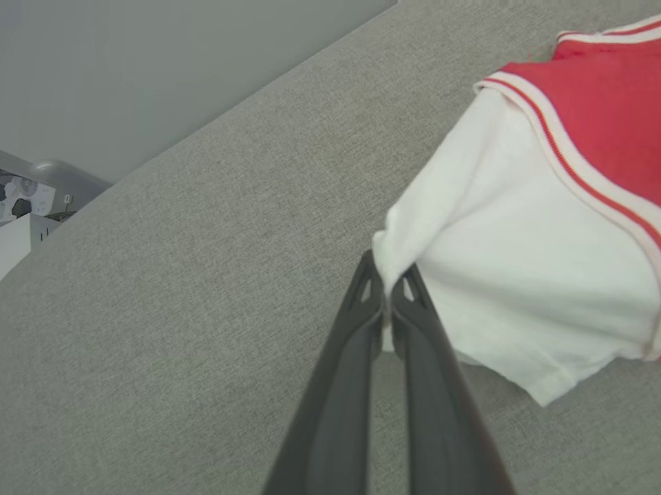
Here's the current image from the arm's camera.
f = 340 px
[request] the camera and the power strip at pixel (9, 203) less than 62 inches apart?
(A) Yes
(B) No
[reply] (A) Yes
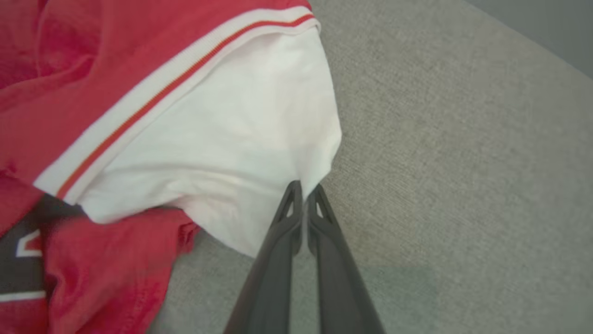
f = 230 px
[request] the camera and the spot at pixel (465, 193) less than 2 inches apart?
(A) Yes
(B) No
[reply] (B) No
